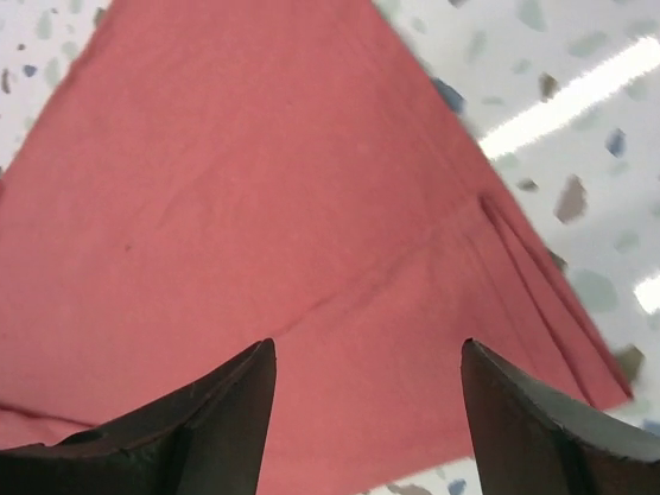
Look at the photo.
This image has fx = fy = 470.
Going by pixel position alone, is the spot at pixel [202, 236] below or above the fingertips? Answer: above
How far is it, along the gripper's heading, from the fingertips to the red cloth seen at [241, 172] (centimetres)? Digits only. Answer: 17.0
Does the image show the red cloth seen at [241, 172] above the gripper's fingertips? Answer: yes
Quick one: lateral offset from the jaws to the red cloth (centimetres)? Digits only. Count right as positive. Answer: -8.3
